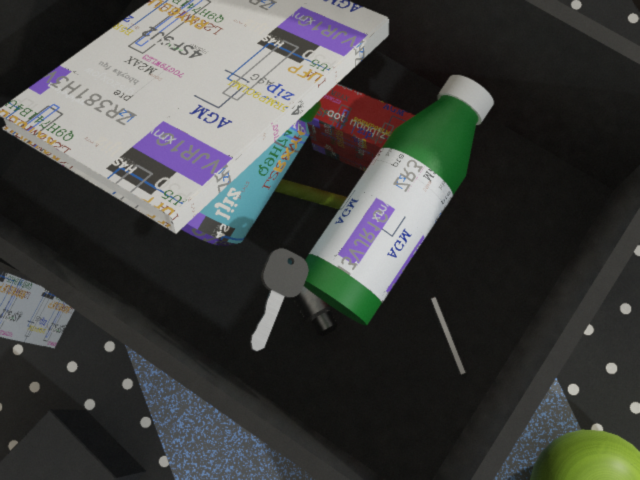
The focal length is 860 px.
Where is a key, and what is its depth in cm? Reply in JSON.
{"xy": [280, 287], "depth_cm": 45.3}
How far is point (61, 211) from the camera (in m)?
0.601
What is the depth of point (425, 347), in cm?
56.4
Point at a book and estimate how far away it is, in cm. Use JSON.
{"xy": [190, 95], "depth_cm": 43.8}
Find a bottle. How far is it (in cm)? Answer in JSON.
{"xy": [396, 202], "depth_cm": 46.3}
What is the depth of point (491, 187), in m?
0.583
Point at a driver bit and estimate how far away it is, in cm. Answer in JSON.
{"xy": [447, 336], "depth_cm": 56.0}
